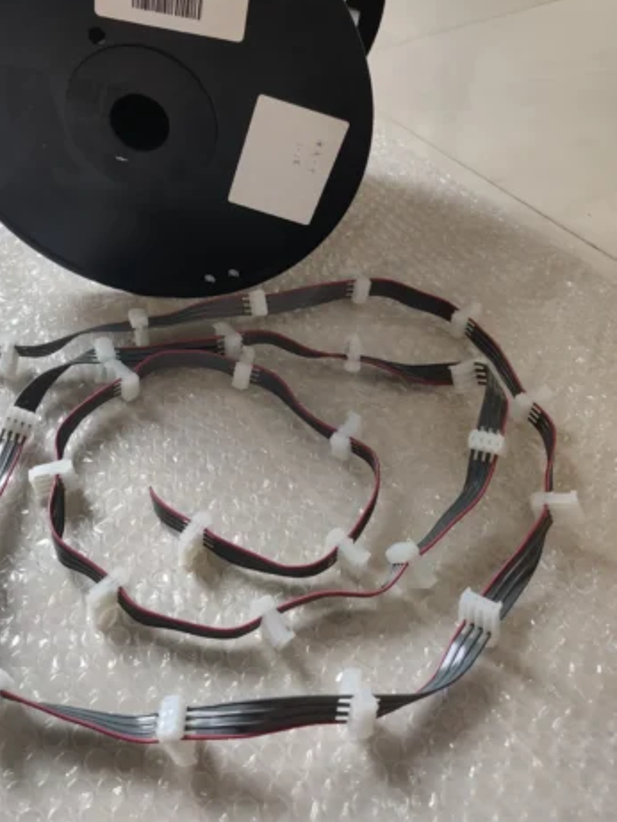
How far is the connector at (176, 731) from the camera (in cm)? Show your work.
Opposite edges: (166, 696), (187, 768)
True size ≈ 2.9 cm
Apparent size = √((187 - 166)² + (768 - 696)²) = 75 px
Focal length ≈ 800 px
Depth = focal length × true size / apparent size = 800 × 2.9 / 75 = 30.9 cm
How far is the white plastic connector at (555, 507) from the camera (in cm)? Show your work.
Opposite edges: (531, 507), (581, 506)
True size ≈ 2.4 cm
Apparent size = √((581 - 531)² + (507 - 506)²) = 50 px
Depth = focal length × true size / apparent size = 800 × 2.4 / 50 = 38.4 cm
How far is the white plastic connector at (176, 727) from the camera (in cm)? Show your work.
Opposite edges: (165, 697), (186, 768)
True size ≈ 2.9 cm
Apparent size = √((186 - 165)² + (768 - 697)²) = 74 px
Depth = focal length × true size / apparent size = 800 × 2.9 / 74 = 31.4 cm
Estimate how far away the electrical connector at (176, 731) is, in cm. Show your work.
Opposite edges: (166, 696), (187, 768)
True size ≈ 2.9 cm
Apparent size = √((187 - 166)² + (768 - 696)²) = 75 px
Depth = focal length × true size / apparent size = 800 × 2.9 / 75 = 30.9 cm
